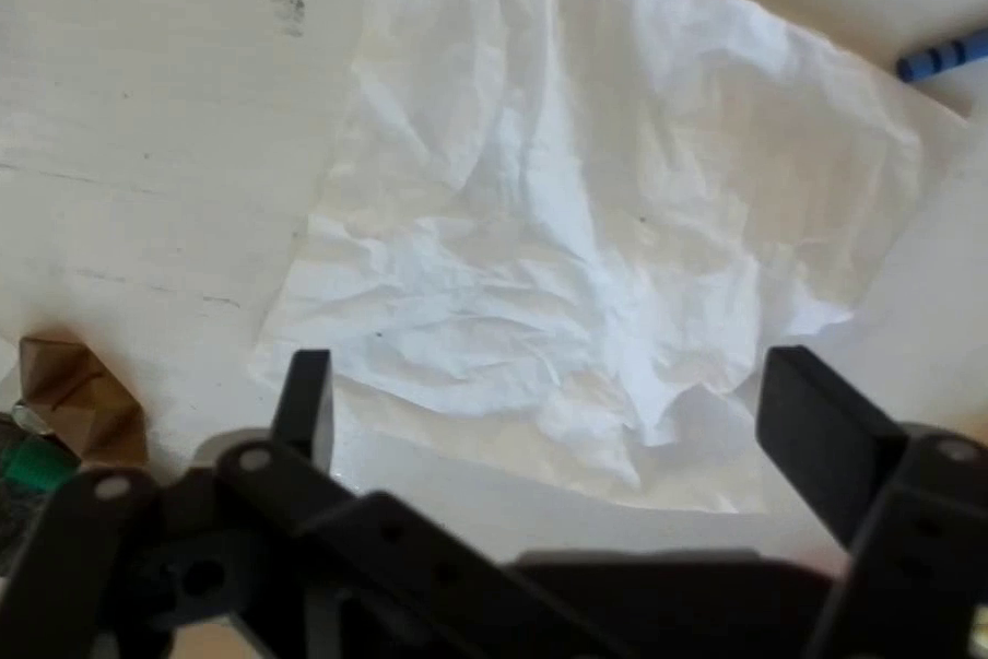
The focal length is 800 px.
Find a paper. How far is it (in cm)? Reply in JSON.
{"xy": [631, 176], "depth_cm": 25.2}
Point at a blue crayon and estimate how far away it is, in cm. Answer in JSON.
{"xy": [922, 65], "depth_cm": 23.4}
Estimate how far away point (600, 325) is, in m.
0.286
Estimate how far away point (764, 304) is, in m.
0.254
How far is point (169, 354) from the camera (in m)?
0.305
